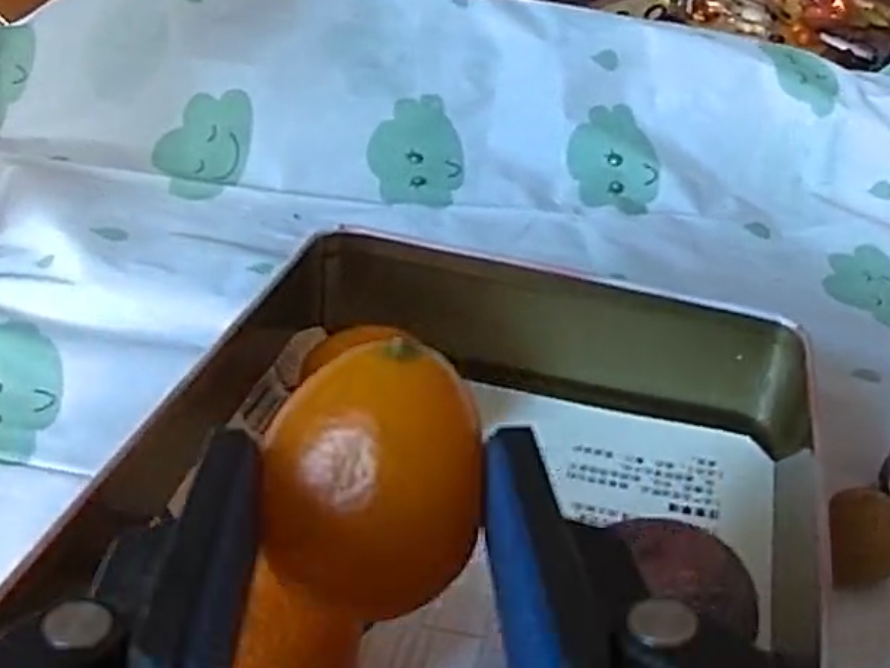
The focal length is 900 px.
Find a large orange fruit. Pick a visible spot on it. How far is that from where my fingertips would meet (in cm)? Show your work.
Where the fingertips would meet: at (369, 462), depth ≈ 13.1 cm
Large orange fruit: at (376, 453), depth ≈ 11.3 cm
Ahead = object depth - fingertip depth = 11.3 - 13.1 = -1.8 cm
Right of the fingertips ≈ 0.1 cm
Down from the fingertips ≈ -0.6 cm
Straight-line distance = sqrt(ahead^2 + right^2 + down^2) = sqrt((-1.8)^2 + 0.1^2 + (-0.6)^2) = 1.9 cm
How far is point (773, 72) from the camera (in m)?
0.422
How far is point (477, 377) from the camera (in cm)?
28.4
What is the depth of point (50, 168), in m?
0.375
